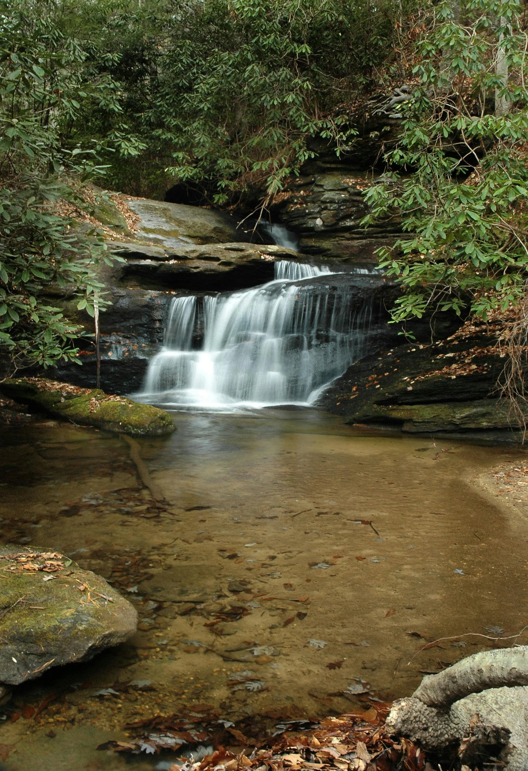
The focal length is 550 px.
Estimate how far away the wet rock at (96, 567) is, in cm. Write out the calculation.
Edges: (77, 560), (110, 574)
True size ≈ 25.7 cm
Size in the image = √((110 - 77)² + (574 - 560)²) = 36 px
Distance = focal length · true size / size in the image = 550 · 25.7 / 36 = 392.6 cm
